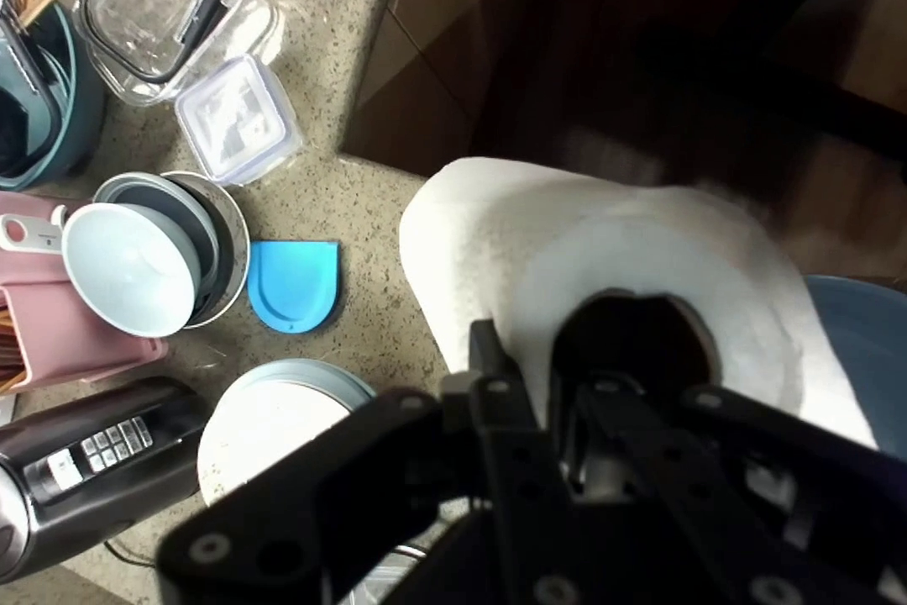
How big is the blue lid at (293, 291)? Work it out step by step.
Actual size ≈ 10.1 cm
Endpoints: (293, 333), (294, 242)
Apparent size = √((294 − 293)² + (333 − 242)²) = 91 px
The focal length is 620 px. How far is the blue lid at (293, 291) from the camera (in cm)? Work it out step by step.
Distance = focal length × actual size ÷ apparent size = 620 × 10.1 ÷ 91 = 68.8 cm
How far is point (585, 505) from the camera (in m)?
0.10
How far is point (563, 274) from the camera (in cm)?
16.2
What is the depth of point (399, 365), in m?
0.66
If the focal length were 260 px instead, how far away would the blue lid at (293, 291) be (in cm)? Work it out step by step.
Distance = focal length × actual size ÷ apparent size = 260 × 10.1 ÷ 91 = 28.9 cm
